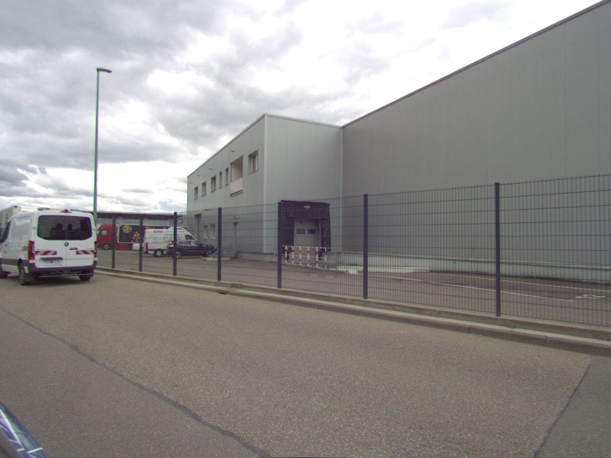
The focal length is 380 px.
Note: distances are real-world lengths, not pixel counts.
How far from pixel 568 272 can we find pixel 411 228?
842 centimetres

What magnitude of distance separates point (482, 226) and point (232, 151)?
21.1 metres

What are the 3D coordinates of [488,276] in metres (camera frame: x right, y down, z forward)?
(7.79, 1.95, 16.15)

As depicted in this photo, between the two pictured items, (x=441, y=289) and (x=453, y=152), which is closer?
(x=441, y=289)

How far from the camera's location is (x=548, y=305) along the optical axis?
26.7 feet

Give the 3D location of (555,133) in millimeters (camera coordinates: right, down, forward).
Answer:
(9454, -3522, 14386)

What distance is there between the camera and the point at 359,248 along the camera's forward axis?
83.8 ft

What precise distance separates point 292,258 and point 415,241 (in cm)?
709

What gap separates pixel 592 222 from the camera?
521 inches

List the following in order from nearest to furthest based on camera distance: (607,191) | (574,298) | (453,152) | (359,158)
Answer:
1. (574,298)
2. (607,191)
3. (453,152)
4. (359,158)

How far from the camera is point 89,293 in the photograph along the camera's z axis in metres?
10.2

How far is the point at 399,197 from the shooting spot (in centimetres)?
2217

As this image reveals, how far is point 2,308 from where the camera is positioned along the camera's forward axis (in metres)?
7.94

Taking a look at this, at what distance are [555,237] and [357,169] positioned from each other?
13837 mm

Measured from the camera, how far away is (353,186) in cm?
2630

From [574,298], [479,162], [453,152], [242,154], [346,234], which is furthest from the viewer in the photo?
[242,154]

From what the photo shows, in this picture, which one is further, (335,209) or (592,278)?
(335,209)

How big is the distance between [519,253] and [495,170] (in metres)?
3.66

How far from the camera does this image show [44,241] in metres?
11.0

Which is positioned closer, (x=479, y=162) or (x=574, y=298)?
(x=574, y=298)

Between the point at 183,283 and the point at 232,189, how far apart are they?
67.3 feet

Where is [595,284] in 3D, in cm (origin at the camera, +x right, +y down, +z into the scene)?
(974, 180, 1277)

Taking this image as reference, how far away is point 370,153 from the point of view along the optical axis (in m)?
24.6
